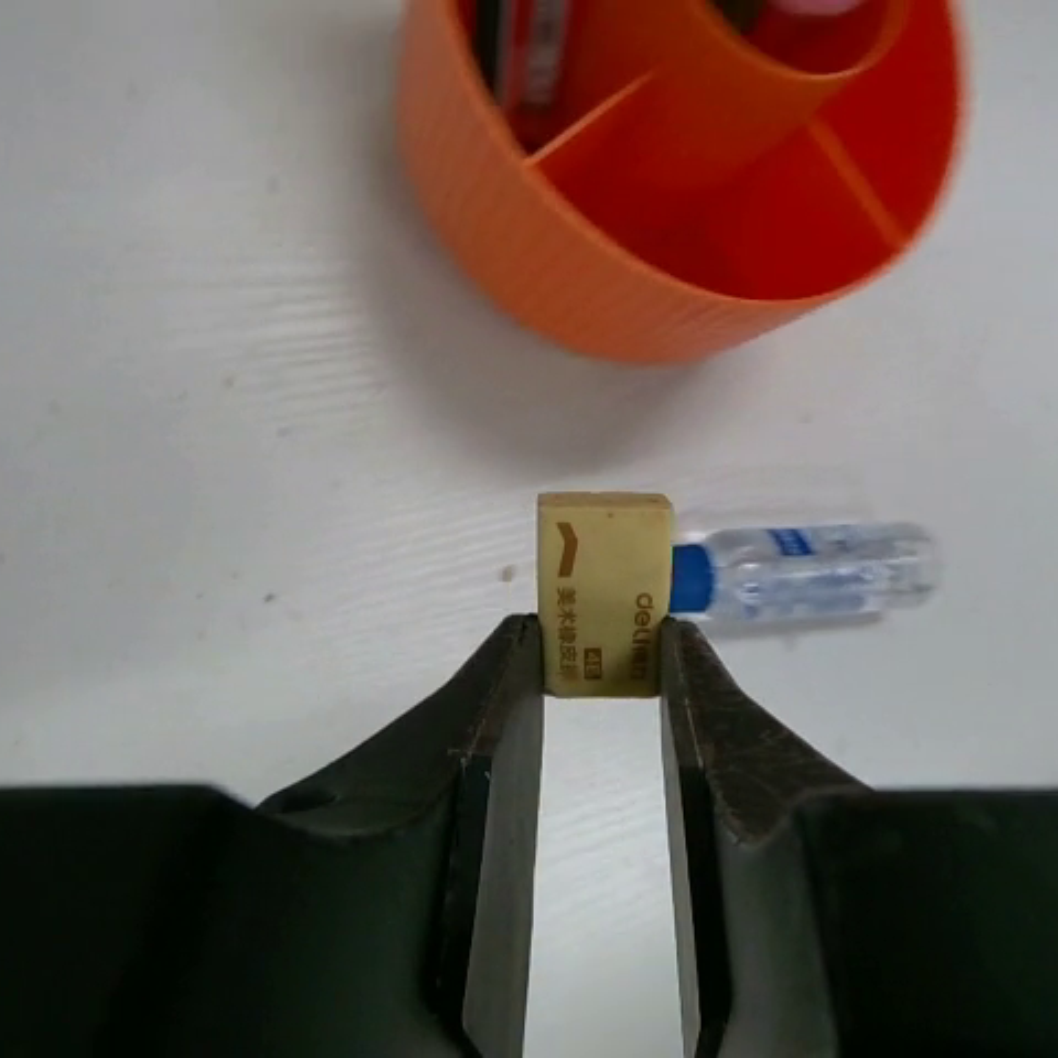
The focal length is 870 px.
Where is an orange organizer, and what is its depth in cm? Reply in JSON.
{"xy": [726, 177], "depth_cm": 22.8}
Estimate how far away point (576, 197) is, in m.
0.228
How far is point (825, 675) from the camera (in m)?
0.320
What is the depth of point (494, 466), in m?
0.274
